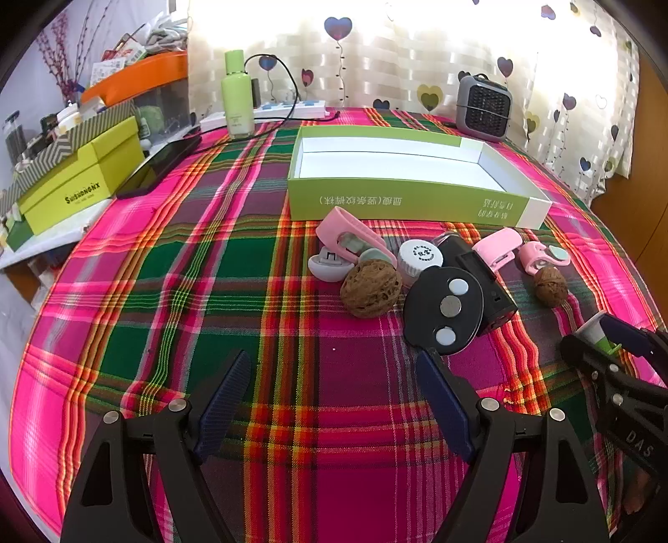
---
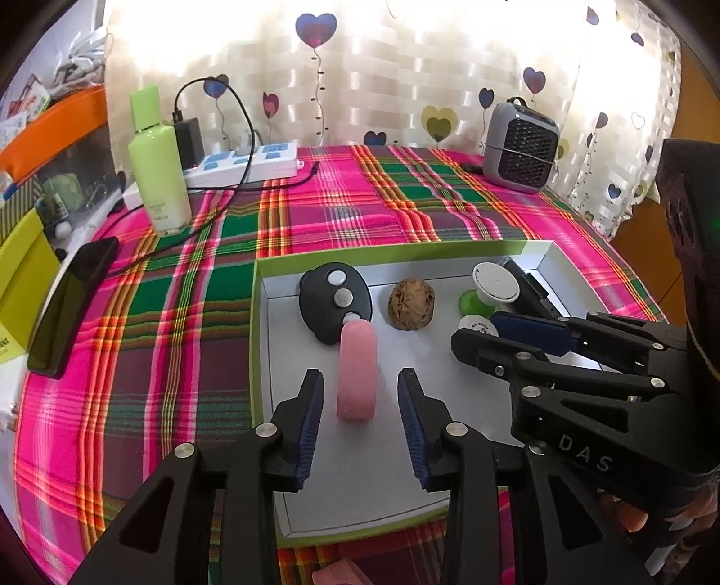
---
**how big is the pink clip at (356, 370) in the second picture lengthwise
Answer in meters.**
Around 0.049 m.

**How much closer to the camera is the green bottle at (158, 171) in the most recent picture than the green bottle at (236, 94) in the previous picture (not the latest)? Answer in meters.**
0.112 m.

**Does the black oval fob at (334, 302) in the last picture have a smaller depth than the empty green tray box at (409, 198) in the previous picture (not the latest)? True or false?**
True.

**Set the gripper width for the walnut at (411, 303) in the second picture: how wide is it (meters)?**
Around 0.028 m.

